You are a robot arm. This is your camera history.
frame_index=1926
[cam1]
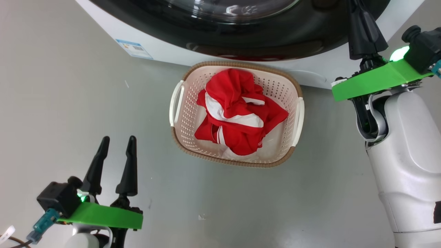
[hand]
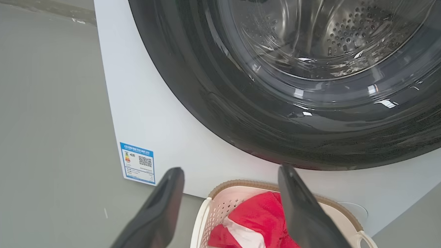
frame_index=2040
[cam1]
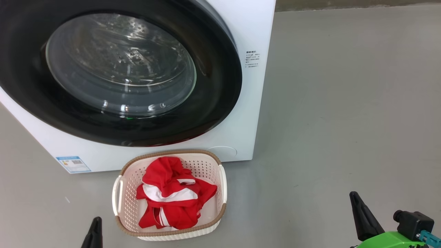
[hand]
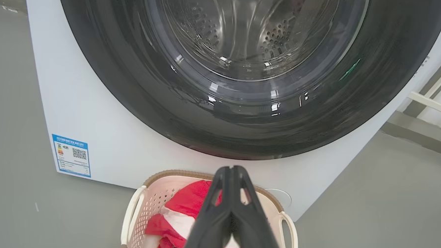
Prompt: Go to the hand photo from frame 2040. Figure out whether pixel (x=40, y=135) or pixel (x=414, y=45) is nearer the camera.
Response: pixel (x=414, y=45)

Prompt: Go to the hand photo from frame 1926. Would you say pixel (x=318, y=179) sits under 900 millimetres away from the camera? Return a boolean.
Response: True

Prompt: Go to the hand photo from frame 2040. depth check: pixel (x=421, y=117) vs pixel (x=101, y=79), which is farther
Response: pixel (x=421, y=117)

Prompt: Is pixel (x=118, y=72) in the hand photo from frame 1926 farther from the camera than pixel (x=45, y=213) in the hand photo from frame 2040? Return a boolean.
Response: False

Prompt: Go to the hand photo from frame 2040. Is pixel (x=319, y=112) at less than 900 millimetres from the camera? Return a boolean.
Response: True

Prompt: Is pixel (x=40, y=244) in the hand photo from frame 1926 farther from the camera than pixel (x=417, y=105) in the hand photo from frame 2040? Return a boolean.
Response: False

